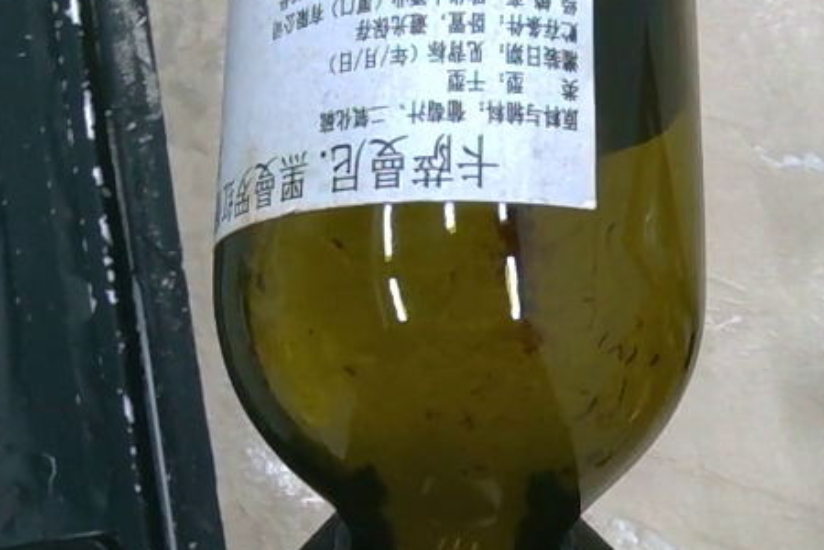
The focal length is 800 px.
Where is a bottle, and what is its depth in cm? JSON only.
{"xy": [458, 217], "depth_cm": 9.0}
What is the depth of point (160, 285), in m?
0.30
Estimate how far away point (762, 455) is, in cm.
28.4
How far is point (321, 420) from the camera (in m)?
0.10
